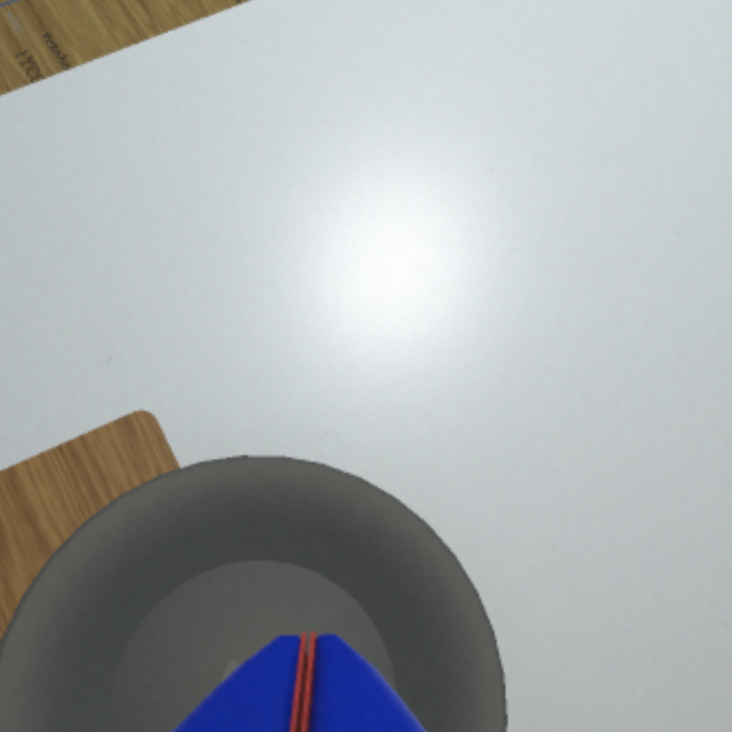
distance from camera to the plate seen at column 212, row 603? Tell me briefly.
Somewhere near 385 millimeters.
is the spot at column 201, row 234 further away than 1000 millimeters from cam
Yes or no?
No
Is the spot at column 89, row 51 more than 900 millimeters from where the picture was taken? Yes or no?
Yes
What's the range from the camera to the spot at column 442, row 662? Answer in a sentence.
The depth is 378 millimeters.
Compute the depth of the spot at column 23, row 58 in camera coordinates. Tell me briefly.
Roughly 1282 millimeters.
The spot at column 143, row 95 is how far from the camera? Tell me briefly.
Roughly 506 millimeters from the viewpoint.
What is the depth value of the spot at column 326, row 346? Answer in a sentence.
It's roughly 453 millimeters from the lens.
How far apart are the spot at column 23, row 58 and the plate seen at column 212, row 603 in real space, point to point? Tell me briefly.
Straight line: 1186 millimeters.
